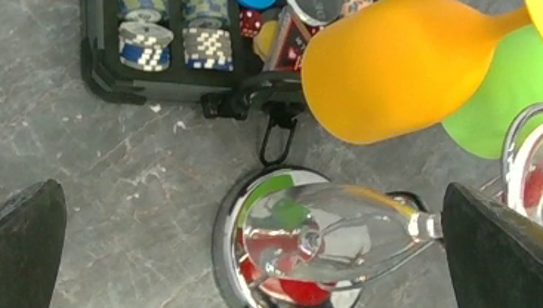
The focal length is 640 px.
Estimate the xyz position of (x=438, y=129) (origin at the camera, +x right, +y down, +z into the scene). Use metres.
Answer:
(0.179, -0.027, 0.689)

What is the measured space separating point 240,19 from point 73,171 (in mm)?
180

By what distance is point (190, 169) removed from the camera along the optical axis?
52.7 cm

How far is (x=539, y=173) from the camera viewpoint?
0.216m

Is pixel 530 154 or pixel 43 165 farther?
pixel 43 165

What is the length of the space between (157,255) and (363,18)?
25.4cm

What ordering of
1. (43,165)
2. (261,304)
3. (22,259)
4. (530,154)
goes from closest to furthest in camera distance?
(22,259) → (530,154) → (43,165) → (261,304)

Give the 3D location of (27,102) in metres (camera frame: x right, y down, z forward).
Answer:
(-0.182, -0.038, 0.471)

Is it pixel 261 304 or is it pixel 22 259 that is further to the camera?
pixel 261 304

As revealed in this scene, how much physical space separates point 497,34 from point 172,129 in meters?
0.295

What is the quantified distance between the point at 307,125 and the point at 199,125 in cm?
11.0

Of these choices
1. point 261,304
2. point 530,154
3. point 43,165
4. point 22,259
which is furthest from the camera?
point 261,304

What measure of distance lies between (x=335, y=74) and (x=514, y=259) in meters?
0.259

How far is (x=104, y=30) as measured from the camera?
1.513ft

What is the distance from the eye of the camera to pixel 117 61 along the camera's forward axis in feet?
1.516

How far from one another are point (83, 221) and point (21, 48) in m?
0.139

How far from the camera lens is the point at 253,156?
56.1 centimetres

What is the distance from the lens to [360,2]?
577 mm

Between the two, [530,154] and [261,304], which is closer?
[530,154]

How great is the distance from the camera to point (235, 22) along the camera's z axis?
0.519m

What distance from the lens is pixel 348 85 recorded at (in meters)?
0.351

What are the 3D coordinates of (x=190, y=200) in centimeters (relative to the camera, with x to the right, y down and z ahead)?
(-6.6, 3.7, 52.1)

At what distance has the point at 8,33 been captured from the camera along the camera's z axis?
0.475 metres
